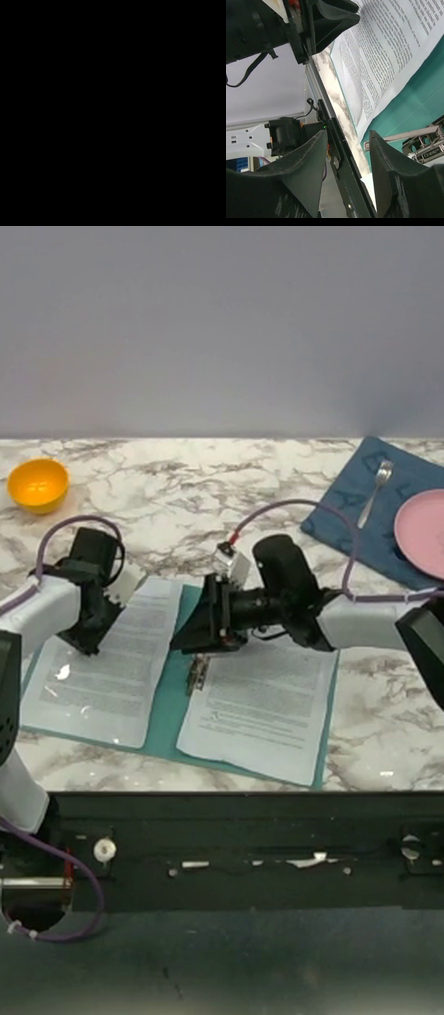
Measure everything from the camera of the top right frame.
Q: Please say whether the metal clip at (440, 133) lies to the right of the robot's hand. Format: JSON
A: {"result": true}
